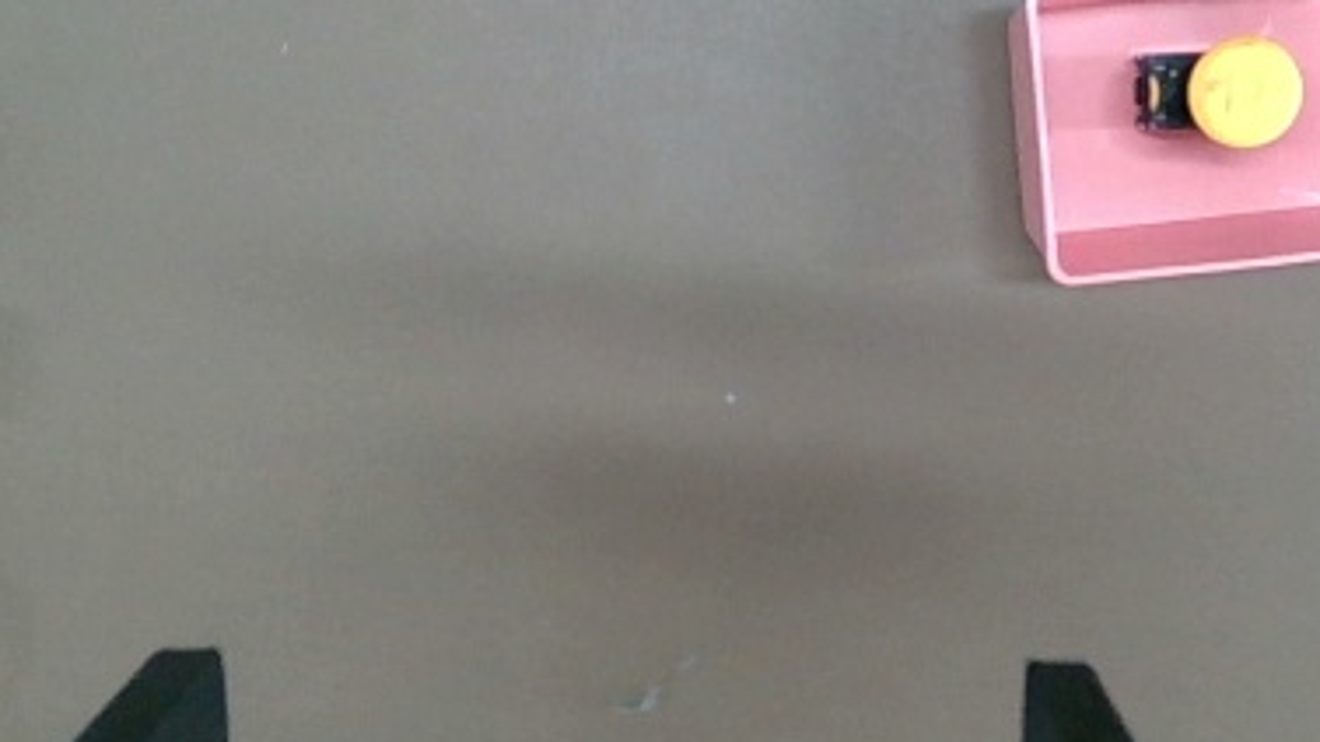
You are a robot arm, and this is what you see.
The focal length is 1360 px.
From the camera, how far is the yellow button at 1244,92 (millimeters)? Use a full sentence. Relative to the camera, the yellow button at 1244,92 sits at a depth of 468 mm.
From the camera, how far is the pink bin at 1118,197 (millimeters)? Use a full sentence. Relative to the camera, the pink bin at 1118,197 sits at a depth of 550 mm.
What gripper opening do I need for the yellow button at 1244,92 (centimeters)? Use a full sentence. The real width of the yellow button at 1244,92 is roughly 4.0 cm.
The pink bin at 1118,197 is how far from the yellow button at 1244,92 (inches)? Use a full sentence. The vector from the yellow button at 1244,92 to the pink bin at 1118,197 has a length of 3.6 in.
